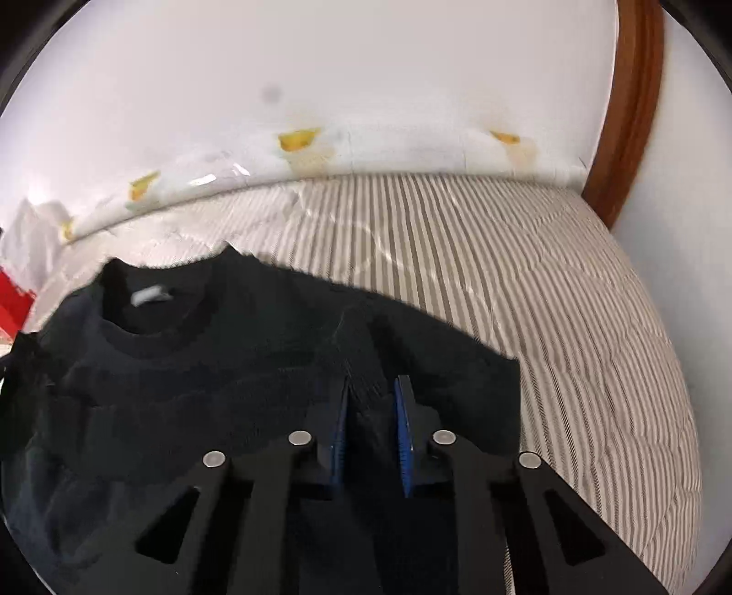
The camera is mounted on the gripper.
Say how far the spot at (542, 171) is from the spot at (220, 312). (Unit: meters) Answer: 0.368 m
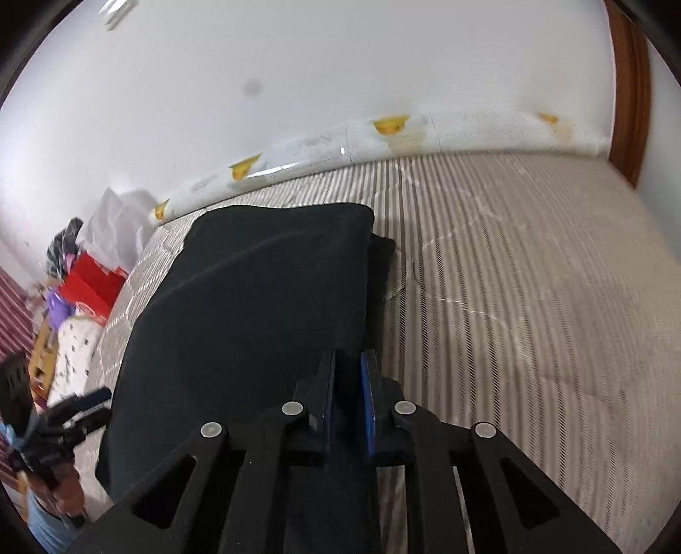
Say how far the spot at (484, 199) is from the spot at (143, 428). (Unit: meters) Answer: 0.386 m
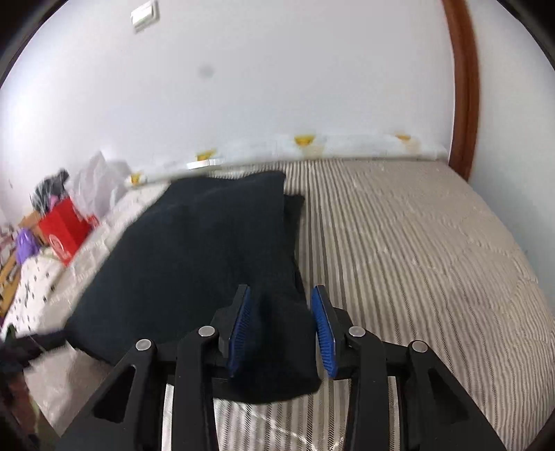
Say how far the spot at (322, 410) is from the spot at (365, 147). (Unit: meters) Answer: 0.487 m
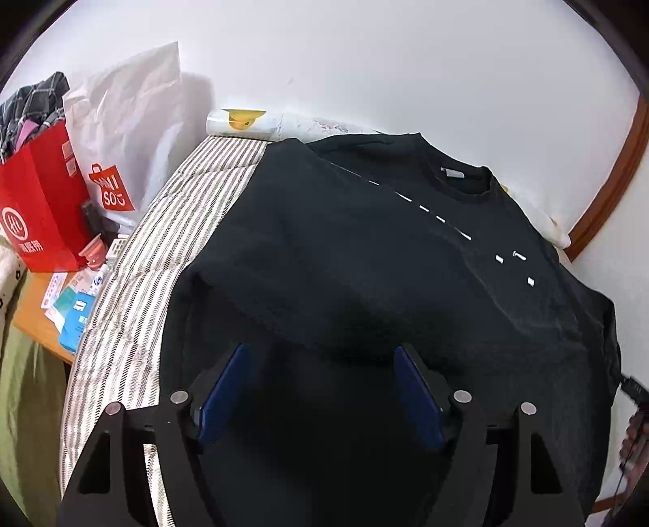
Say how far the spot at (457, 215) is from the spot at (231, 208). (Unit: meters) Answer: 0.286 m
